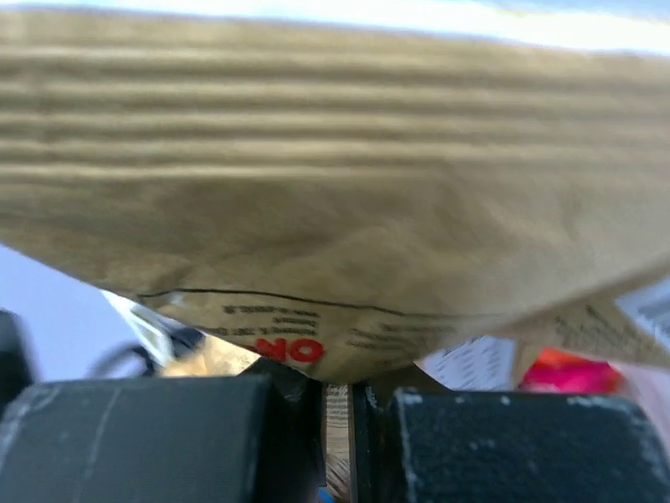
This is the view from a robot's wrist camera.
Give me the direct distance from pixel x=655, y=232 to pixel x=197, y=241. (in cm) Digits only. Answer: 7.0
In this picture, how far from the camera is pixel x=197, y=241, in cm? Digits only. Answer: 6.2
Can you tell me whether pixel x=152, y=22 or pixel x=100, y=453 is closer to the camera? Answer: pixel x=100, y=453
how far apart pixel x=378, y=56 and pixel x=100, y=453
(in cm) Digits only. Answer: 5.1
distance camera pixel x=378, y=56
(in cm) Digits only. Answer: 5.2
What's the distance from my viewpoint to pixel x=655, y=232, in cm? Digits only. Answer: 6.2
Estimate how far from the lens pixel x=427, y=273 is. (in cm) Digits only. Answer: 6.4
